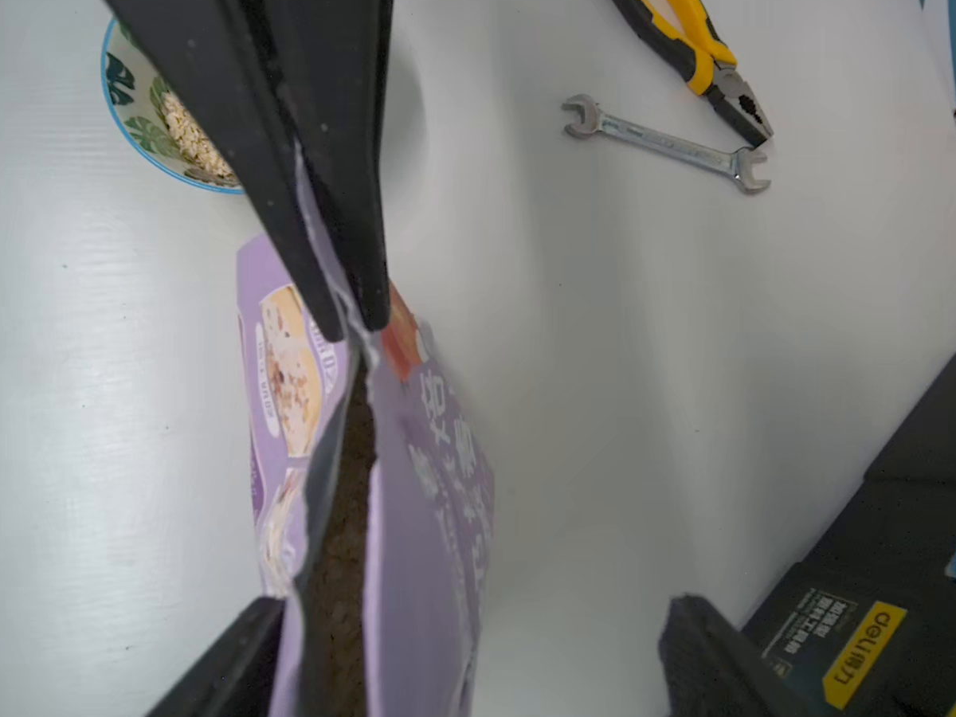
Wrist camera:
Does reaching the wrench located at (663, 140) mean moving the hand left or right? right
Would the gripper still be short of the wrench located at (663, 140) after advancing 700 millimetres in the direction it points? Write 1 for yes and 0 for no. 0
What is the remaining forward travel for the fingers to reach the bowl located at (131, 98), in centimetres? 21.0 centimetres
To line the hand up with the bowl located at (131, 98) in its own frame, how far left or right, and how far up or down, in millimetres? 167 millimetres left; 61 millimetres up
